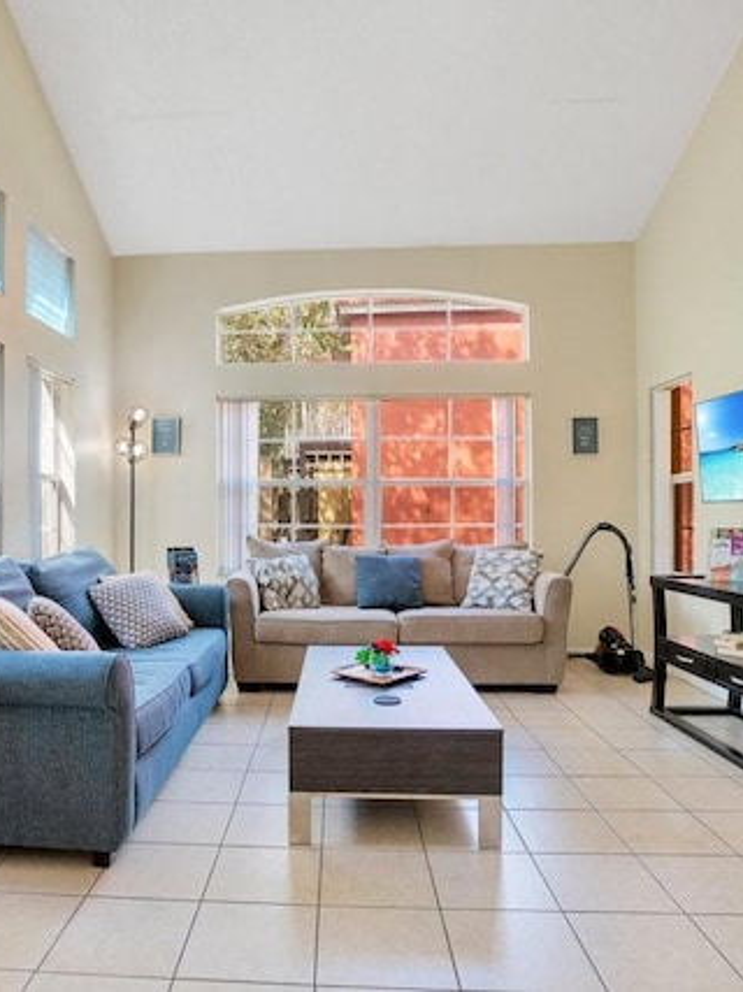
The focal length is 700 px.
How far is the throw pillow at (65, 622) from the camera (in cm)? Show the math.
Edges: (34, 596), (89, 651)
Physical span ≈ 31.0 cm
Apparent span = √((89 - 34)² + (651 - 596)²) = 78 px
Depth = focal length · physical span / apparent span = 700 · 31.0 / 78 = 278.2 cm
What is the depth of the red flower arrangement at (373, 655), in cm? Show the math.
Edges: (356, 653), (396, 653)
Physical span ≈ 17.8 cm
Apparent span = 396 - 356 = 40 px
Depth = focal length · physical span / apparent span = 700 · 17.8 / 40 = 311.5 cm
